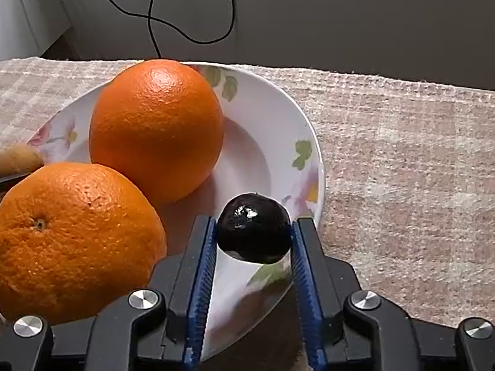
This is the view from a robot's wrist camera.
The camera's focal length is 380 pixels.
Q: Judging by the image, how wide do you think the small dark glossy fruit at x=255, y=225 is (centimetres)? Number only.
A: 2.3
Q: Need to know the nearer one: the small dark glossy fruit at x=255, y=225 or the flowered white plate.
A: small dark glossy fruit
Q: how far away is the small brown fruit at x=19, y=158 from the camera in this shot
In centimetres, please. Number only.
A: 16.1
